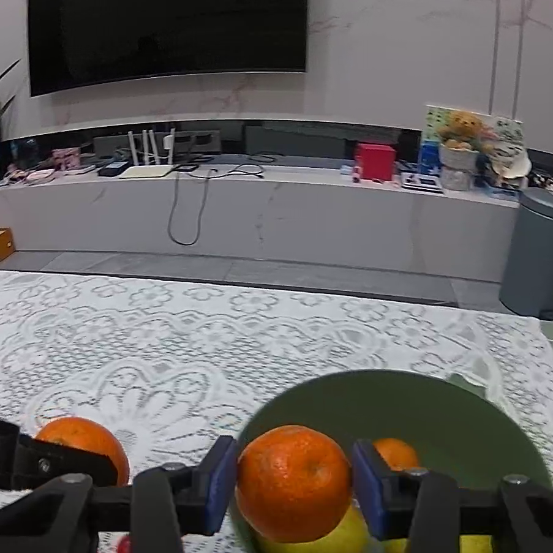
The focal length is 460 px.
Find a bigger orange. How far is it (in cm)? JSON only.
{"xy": [294, 474], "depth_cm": 13.7}
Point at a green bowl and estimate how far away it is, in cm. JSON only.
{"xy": [457, 432], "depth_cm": 31.3}
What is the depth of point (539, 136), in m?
1.50
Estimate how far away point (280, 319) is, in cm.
54.4
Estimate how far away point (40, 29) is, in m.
1.38
